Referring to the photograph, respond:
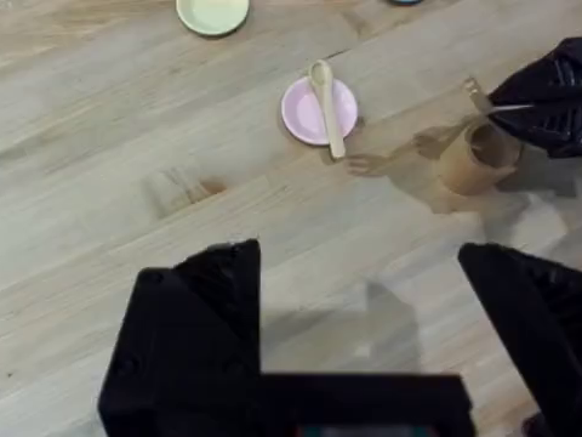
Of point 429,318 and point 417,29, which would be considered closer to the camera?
point 429,318

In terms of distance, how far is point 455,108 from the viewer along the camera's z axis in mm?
491

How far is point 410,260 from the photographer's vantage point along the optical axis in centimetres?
44.3

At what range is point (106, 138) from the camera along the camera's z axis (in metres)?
0.447

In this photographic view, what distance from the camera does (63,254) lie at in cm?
41.3

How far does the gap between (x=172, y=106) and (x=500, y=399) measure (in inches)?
16.90

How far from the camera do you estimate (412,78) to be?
1.628 ft

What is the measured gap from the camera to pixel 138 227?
0.426 m

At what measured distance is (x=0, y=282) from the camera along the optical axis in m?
0.401

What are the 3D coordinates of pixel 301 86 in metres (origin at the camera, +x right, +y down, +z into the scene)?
(0.010, -0.139, 0.471)

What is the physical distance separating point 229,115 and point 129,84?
114 mm

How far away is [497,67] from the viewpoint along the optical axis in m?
0.509

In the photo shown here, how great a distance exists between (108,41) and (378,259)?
0.372 metres

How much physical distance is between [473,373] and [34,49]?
55.8cm

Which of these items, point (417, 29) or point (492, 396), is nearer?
point (492, 396)

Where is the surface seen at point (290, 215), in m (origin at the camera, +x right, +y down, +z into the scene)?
(-0.001, -0.003, 0.444)

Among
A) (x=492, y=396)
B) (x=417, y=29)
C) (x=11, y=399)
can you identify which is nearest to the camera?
(x=11, y=399)

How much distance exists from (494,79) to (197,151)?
0.335 m

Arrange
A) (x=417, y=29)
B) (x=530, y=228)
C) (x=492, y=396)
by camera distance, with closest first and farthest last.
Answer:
(x=492, y=396), (x=530, y=228), (x=417, y=29)

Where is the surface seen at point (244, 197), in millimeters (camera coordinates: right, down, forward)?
(-47, -21, 444)

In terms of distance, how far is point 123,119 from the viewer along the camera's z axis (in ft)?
1.489

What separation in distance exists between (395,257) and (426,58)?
23.0 centimetres

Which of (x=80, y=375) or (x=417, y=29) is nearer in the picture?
(x=80, y=375)
